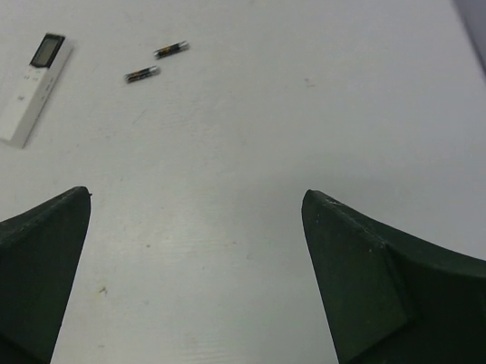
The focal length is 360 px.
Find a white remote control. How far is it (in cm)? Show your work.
Location: (20, 114)
Edge pixels: (7, 142), (59, 36)
Size in the image = √((59 − 7)² + (142 − 36)²) = 118 px
True size ≈ 14.7 cm
Depth = focal length × true size ÷ size in the image = 360 × 14.7 ÷ 118 = 44.8 cm
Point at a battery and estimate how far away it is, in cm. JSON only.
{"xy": [181, 46], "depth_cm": 43.6}
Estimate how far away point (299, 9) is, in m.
0.440
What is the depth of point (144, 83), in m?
0.431
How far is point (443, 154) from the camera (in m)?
0.356
